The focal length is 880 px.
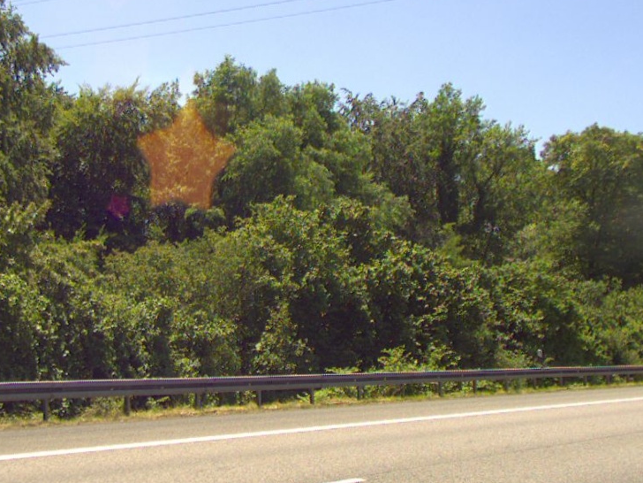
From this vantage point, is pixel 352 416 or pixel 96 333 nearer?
pixel 352 416

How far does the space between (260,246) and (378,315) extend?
4455mm

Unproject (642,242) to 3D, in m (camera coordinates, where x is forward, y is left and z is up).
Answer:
(89.40, -28.26, -0.52)

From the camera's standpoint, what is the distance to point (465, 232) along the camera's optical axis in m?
79.6

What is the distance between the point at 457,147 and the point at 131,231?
4111 cm

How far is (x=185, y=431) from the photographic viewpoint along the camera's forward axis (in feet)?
44.3

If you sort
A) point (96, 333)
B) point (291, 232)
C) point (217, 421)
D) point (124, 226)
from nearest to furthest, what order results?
point (217, 421)
point (96, 333)
point (291, 232)
point (124, 226)

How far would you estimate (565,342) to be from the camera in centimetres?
4008

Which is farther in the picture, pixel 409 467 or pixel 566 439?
pixel 566 439

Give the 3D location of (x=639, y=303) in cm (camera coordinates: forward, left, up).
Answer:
(5011, -1579, -331)

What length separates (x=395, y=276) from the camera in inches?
1216

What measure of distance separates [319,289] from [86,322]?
998 centimetres

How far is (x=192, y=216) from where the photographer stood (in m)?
55.7

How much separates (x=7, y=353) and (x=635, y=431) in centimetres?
1207

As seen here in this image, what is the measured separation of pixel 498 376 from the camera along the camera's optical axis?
33330 millimetres

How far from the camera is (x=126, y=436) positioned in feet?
40.9

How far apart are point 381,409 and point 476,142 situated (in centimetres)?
6086

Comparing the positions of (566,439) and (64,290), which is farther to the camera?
(64,290)

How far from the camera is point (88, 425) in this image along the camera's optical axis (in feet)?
45.3

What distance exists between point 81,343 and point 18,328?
1900mm

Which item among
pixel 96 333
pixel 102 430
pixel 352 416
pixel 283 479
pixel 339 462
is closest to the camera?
pixel 283 479

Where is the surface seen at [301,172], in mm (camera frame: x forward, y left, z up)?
(53425, 1308, 3820)

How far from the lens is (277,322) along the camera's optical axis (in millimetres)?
26682
